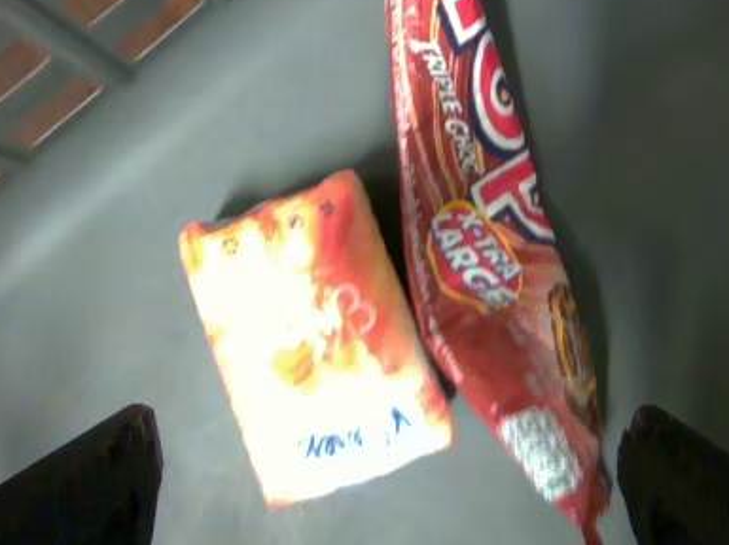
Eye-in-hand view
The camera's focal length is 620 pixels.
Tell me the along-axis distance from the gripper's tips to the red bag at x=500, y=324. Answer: 5.8 centimeters
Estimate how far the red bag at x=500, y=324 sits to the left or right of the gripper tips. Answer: Right 2.9 centimeters
